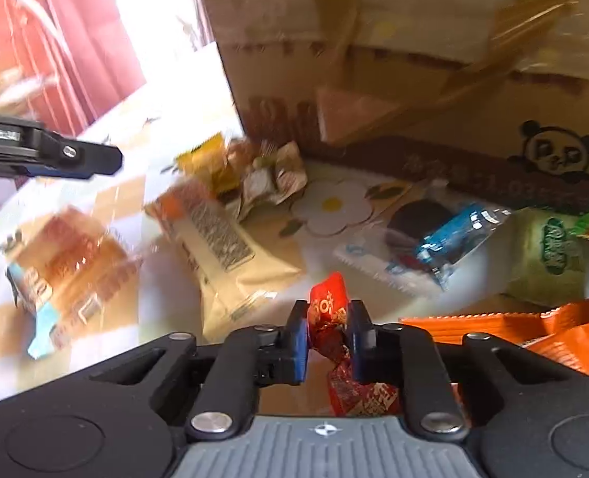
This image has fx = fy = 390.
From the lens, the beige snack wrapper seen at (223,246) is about 210 mm away.
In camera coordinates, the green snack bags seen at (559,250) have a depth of 170 mm.
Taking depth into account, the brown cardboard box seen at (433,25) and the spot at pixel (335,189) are 132 mm apart.
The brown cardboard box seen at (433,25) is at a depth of 162 mm.
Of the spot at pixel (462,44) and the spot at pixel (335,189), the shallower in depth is the spot at pixel (462,44).
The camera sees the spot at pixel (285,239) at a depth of 245 mm.
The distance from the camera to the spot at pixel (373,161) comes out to 258 mm.
